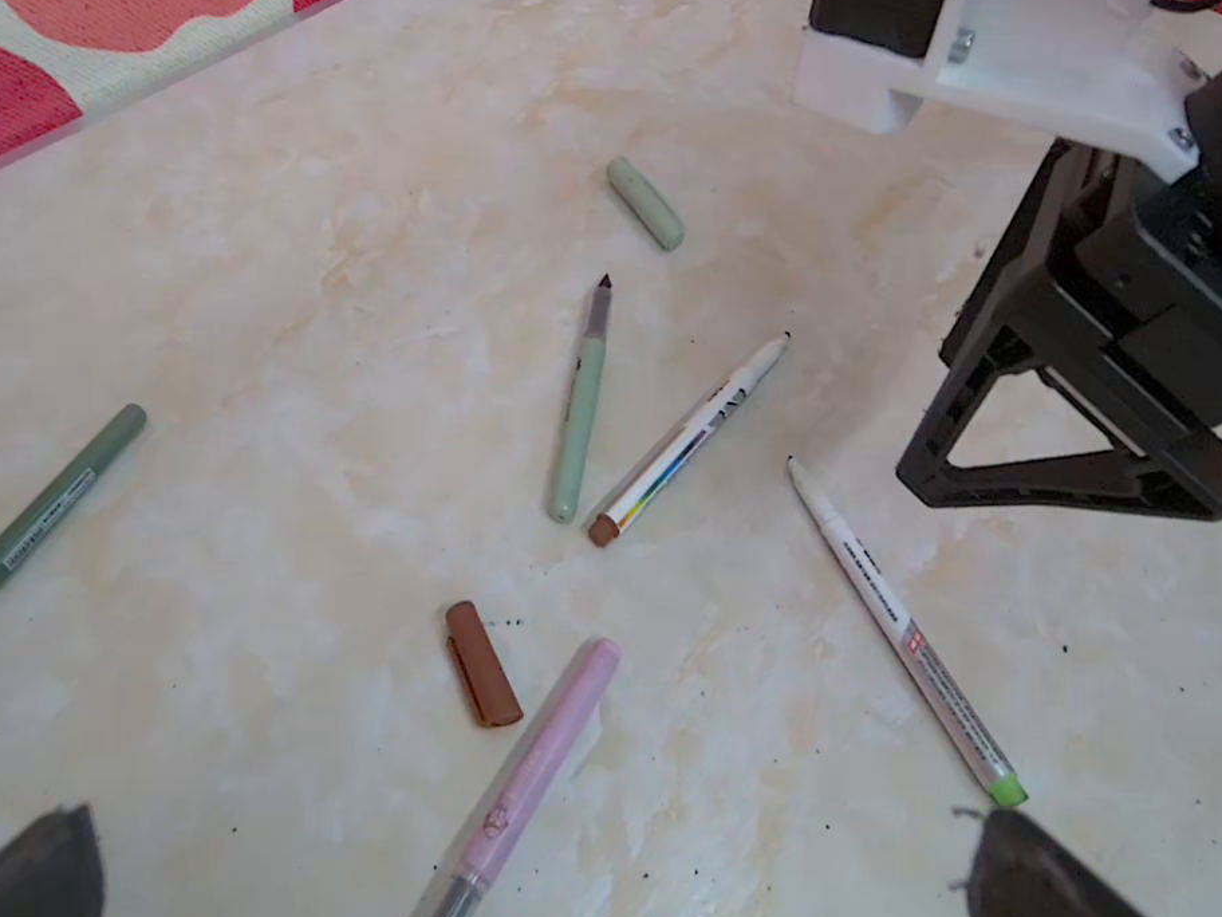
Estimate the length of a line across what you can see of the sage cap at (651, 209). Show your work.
Real size ≈ 5.6 cm
Edge pixels: (613, 161), (680, 245)
Size in pixels = sqrt((680 - 613)^2 + (245 - 161)^2) = 107 px
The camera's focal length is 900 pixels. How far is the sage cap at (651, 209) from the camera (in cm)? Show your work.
Distance from the camera = focal length * real size / size in pixels = 900 * 5.6 / 107 = 47.1 cm
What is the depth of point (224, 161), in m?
0.478
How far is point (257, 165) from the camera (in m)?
0.476
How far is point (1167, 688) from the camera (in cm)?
30.9
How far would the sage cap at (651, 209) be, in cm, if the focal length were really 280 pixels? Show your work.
Distance from the camera = focal length * real size / size in pixels = 280 * 5.6 / 107 = 14.7 cm
